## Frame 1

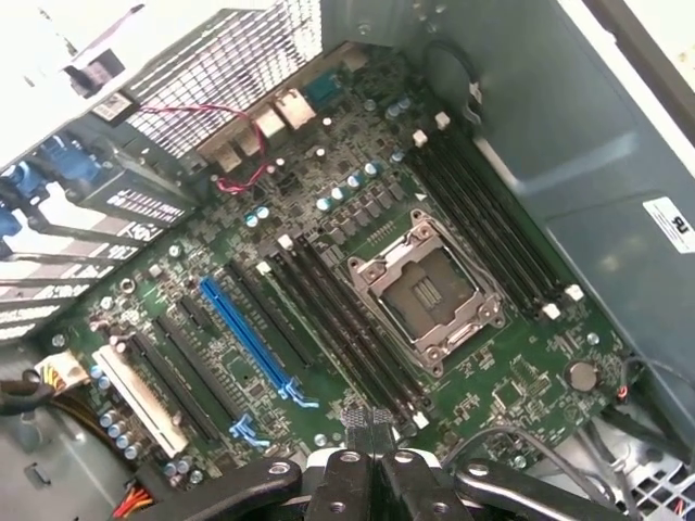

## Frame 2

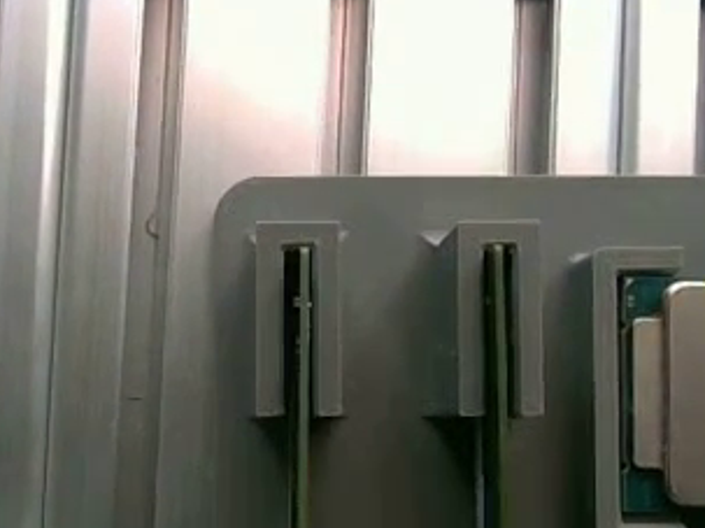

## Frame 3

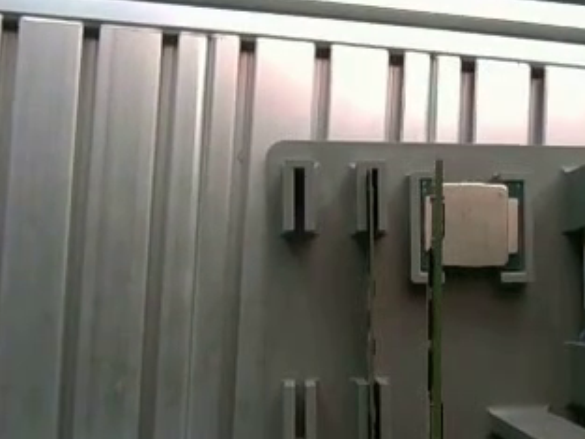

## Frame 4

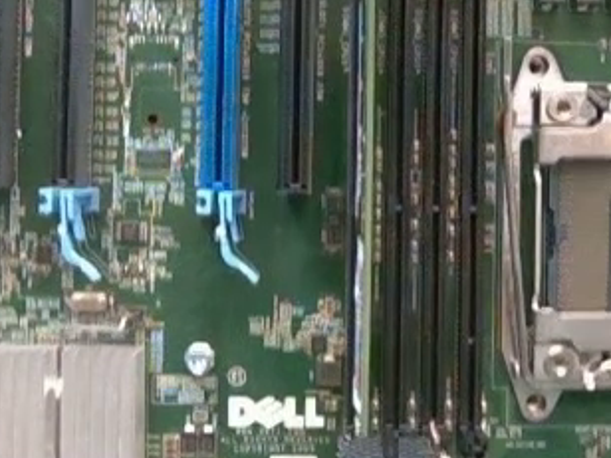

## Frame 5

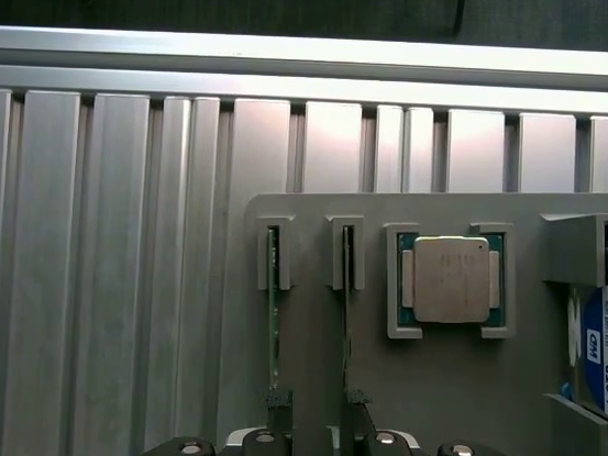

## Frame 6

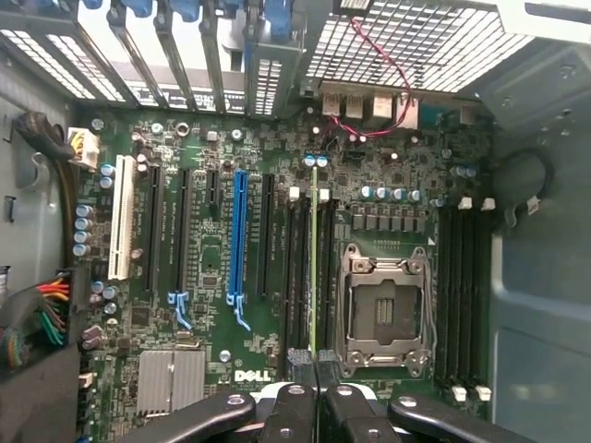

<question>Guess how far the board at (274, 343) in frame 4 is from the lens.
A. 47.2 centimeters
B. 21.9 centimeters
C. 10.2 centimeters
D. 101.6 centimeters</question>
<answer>B.</answer>
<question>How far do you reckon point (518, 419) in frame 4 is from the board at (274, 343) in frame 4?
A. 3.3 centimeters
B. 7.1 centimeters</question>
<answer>B.</answer>
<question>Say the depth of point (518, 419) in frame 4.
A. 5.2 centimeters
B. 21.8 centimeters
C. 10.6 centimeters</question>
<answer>B.</answer>
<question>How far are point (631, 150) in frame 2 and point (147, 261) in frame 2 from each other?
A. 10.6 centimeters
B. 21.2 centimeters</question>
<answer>A.</answer>
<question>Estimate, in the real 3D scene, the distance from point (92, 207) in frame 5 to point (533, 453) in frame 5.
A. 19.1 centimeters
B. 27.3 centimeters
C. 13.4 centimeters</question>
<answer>B.</answer>
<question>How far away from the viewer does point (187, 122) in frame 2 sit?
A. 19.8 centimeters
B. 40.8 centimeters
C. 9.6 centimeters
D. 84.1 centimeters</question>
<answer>A.</answer>
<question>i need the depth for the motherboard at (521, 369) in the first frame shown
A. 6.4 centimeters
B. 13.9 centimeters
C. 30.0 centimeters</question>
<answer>C.</answer>
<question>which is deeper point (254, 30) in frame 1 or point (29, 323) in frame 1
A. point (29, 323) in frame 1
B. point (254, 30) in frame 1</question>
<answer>A.</answer>
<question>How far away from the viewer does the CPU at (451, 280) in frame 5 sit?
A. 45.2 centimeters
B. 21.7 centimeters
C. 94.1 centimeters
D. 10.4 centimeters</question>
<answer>B.</answer>
